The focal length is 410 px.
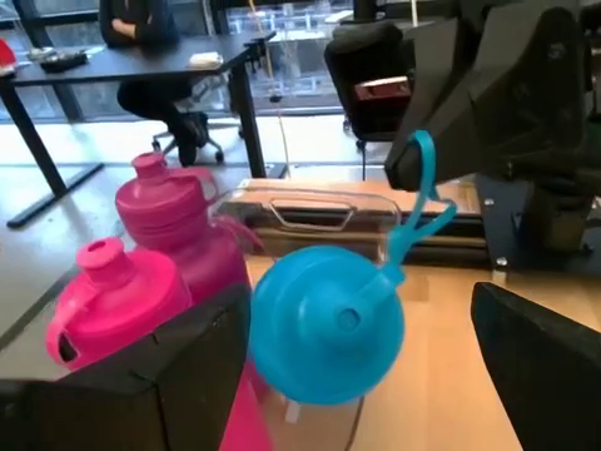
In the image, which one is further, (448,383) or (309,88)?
(309,88)

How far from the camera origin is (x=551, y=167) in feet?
1.08

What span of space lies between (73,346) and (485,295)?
5.65 inches

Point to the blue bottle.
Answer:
(328, 328)

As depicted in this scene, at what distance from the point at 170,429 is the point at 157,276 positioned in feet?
0.34

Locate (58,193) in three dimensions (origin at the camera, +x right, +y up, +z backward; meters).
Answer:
(-1.494, 0.197, -2.562)

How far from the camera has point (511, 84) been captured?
0.15 m

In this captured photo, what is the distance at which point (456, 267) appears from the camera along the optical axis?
0.41 metres

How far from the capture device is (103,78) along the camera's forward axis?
65.97 inches

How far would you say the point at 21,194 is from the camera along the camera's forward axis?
2620 mm

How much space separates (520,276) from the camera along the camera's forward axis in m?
0.39

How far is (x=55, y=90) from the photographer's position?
135.20 inches

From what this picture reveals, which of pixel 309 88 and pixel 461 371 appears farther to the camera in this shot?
pixel 309 88

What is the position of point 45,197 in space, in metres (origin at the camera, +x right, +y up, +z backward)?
(-1.542, 0.170, -2.515)

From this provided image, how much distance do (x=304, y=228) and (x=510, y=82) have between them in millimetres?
345

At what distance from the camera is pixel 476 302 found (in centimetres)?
10.2

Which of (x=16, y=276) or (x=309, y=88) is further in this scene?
(x=309, y=88)

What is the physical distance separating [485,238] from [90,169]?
290.2 cm
